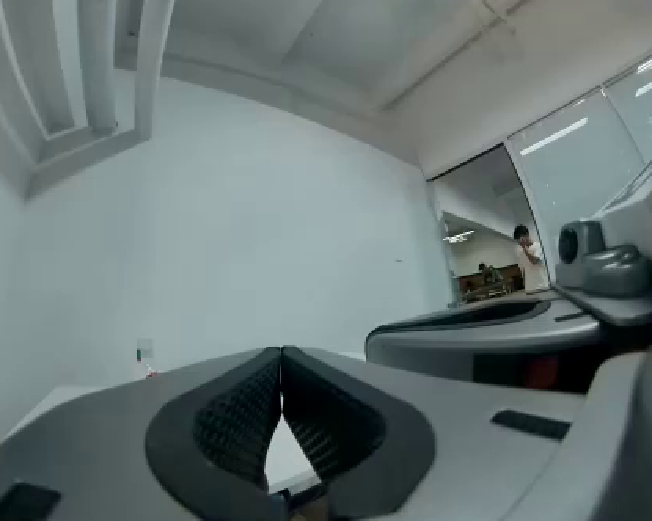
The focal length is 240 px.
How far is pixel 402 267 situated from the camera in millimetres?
1997

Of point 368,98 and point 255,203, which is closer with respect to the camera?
point 255,203

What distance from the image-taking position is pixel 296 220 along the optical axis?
1404 millimetres

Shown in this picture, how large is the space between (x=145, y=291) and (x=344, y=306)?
1.111m

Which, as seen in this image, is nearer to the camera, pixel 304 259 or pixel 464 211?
pixel 304 259

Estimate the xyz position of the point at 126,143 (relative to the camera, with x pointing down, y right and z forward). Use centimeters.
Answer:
(-58.3, -98.5, 83.9)

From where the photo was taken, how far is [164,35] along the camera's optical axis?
48.8 cm

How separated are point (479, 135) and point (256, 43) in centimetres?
256.7

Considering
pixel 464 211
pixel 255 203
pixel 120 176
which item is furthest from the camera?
pixel 464 211

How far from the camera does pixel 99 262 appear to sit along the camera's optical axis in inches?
28.17

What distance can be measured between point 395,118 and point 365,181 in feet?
5.903

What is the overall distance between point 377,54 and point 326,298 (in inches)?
108.14

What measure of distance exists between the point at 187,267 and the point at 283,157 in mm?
946

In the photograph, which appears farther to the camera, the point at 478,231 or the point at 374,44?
the point at 478,231

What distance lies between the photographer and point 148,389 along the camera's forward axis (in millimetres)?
61

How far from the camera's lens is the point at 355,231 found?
172.2cm

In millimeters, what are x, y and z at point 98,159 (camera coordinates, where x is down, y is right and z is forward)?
(-471, -1066, 743)

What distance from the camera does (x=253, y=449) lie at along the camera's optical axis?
8.5 centimetres

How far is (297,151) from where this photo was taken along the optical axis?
1.551 metres

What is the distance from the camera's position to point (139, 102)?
0.703 metres

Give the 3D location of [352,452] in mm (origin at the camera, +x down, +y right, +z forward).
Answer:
(66, 11, 72)

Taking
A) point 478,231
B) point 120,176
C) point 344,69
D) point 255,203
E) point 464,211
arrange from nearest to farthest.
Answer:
point 120,176 → point 255,203 → point 344,69 → point 464,211 → point 478,231

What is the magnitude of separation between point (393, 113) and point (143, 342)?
145.36 inches
